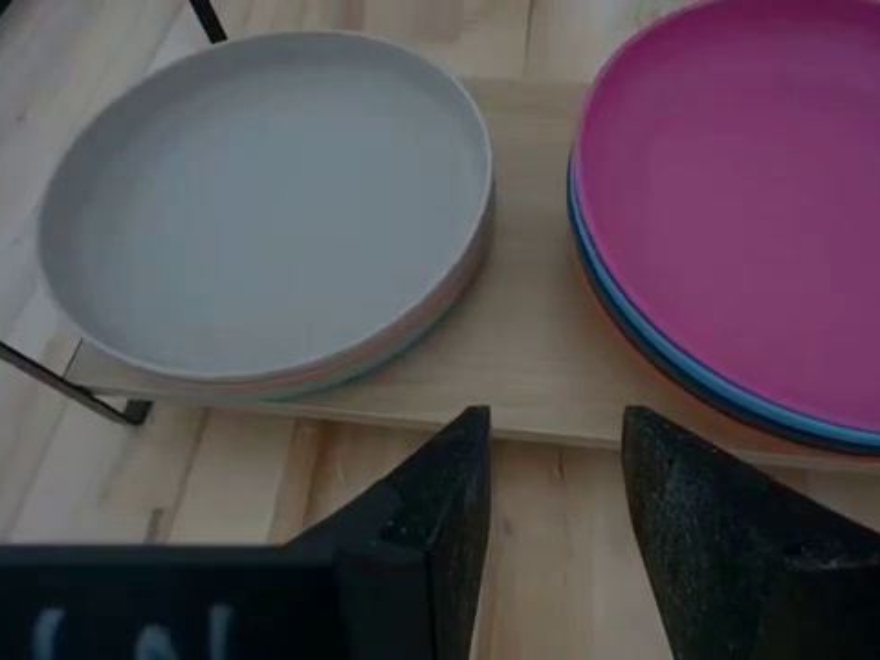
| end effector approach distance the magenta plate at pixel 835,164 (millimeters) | 165 |
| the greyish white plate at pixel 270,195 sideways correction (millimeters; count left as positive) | 121 |
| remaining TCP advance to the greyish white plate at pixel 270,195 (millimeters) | 179 |
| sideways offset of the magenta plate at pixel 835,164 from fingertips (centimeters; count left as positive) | -13 |
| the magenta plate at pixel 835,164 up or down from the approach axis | up |
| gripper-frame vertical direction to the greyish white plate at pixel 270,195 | up |
